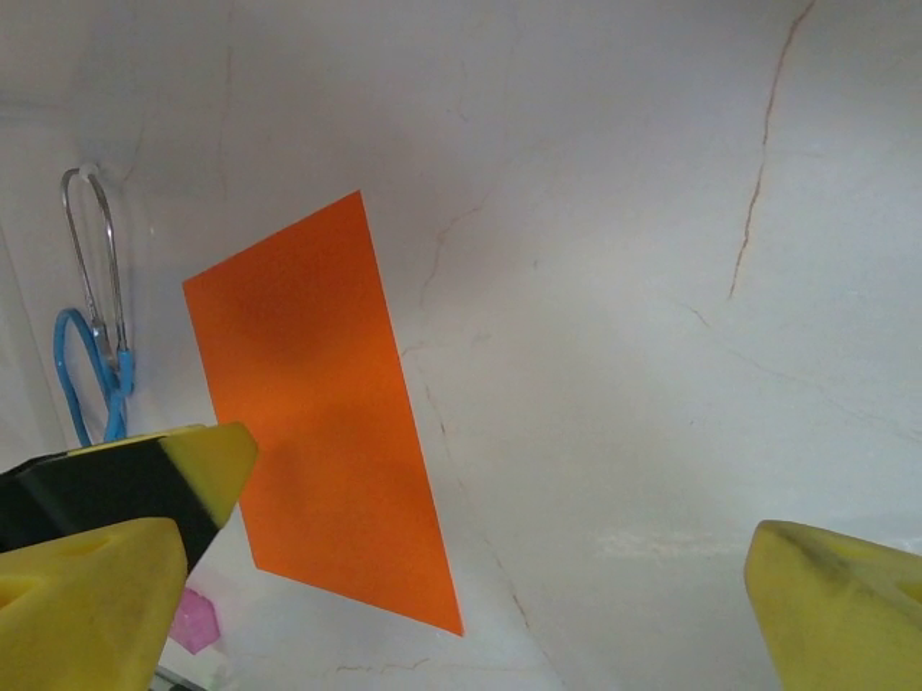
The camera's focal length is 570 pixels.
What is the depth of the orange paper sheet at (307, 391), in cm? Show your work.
True size ≈ 19.5 cm
Endpoints: (271, 237), (357, 598)
Size in the image = √((357 − 271)² + (598 − 237)²) = 371 px
Depth = focal length × true size / size in the image = 570 × 19.5 / 371 = 30.0 cm
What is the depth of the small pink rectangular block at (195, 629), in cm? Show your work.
True size ≈ 4.0 cm
Endpoints: (189, 649), (206, 599)
Size in the image = √((206 − 189)² + (649 − 599)²) = 53 px
Depth = focal length × true size / size in the image = 570 × 4.0 / 53 = 43.0 cm
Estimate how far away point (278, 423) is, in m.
0.319
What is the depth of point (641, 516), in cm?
17.6
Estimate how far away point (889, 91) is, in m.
0.117
